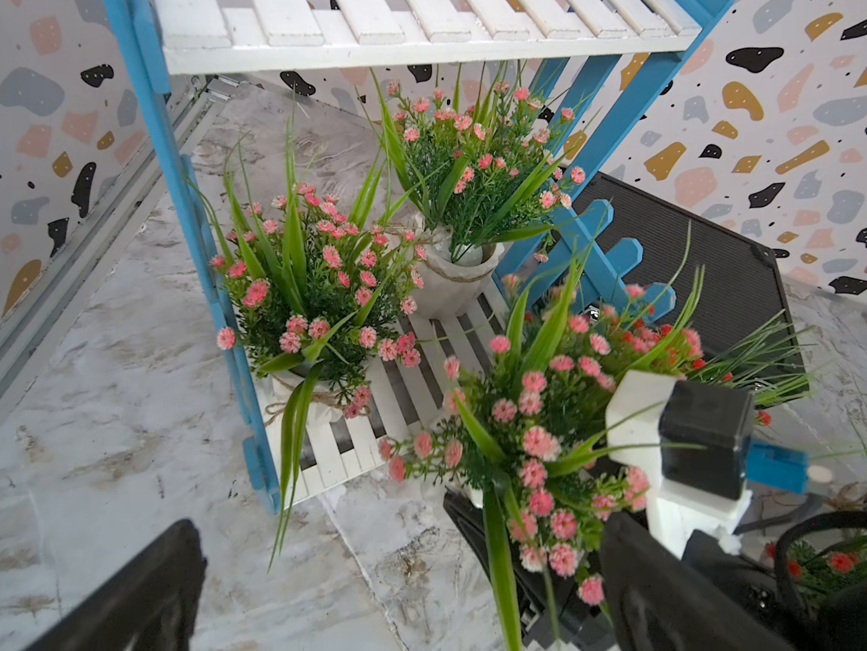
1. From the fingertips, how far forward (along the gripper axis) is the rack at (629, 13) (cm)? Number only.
18.0
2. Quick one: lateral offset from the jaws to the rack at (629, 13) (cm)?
right 11.6
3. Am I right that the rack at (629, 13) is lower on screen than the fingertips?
no
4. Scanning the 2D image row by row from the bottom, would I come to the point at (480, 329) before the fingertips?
no
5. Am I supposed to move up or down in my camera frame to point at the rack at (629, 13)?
up
